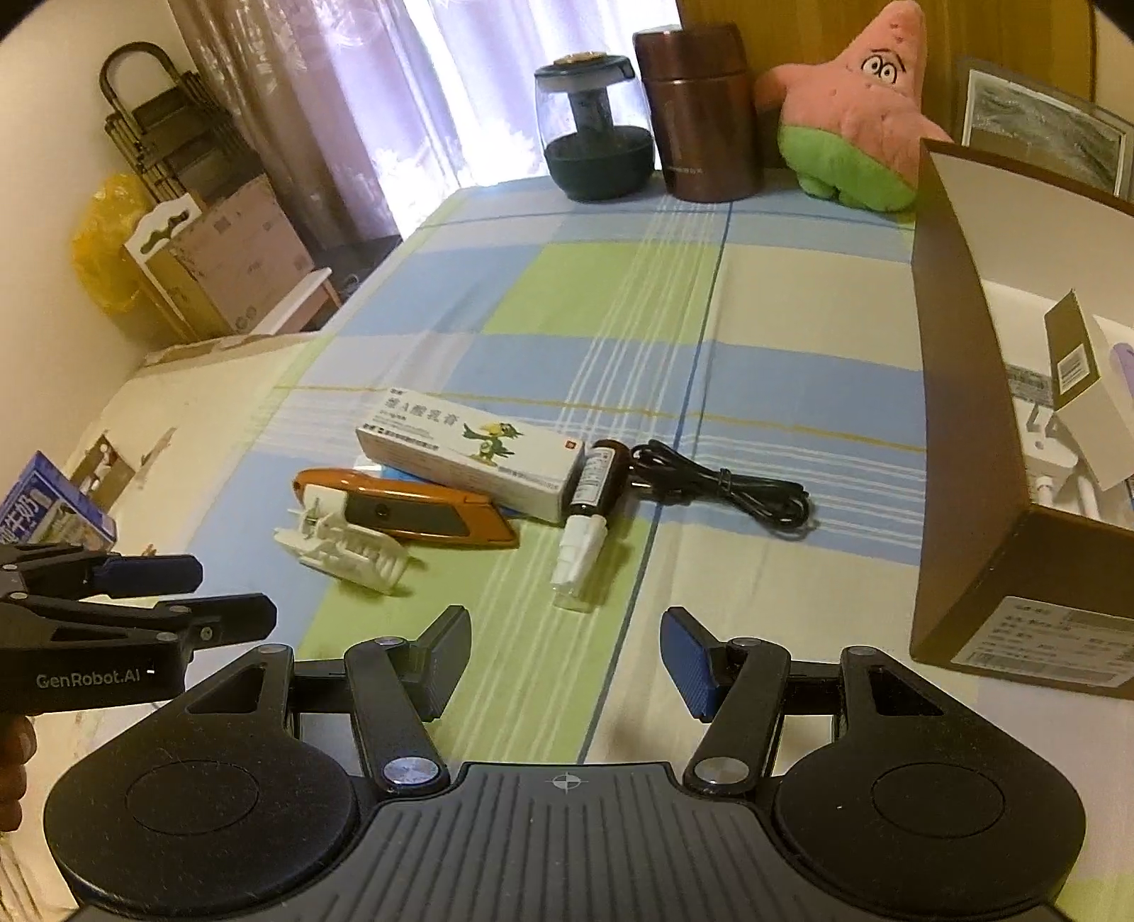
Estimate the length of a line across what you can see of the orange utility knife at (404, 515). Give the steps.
Physical size ~ 3.2 cm
Edges: (400, 538), (411, 482)
Size in the image = sqrt((411 - 400)**2 + (538 - 482)**2) = 57 px
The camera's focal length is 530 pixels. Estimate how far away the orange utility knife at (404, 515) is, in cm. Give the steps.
Depth = focal length * physical size / size in the image = 530 * 3.2 / 57 = 29.8 cm
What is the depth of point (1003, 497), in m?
0.118
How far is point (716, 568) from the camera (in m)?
0.246
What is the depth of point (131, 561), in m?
0.176
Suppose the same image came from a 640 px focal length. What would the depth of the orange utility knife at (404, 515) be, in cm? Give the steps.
Depth = focal length * physical size / size in the image = 640 * 3.2 / 57 = 35.9 cm
